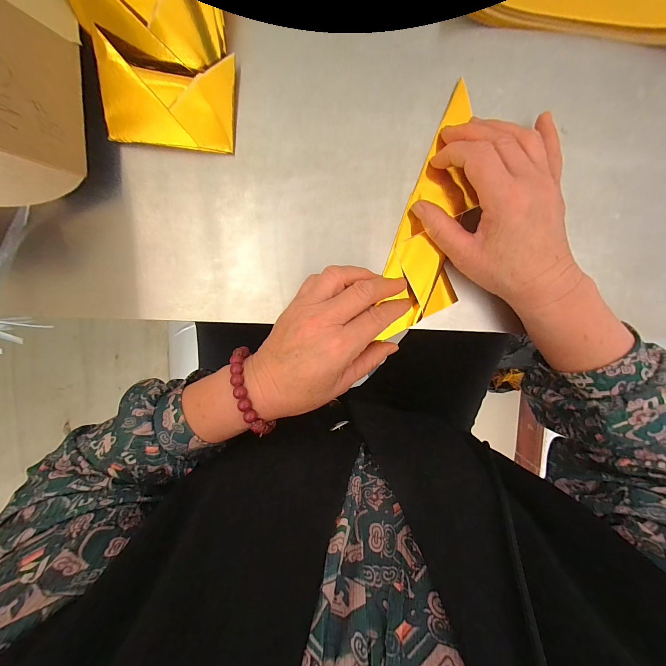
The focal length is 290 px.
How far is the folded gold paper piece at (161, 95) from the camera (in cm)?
23.1
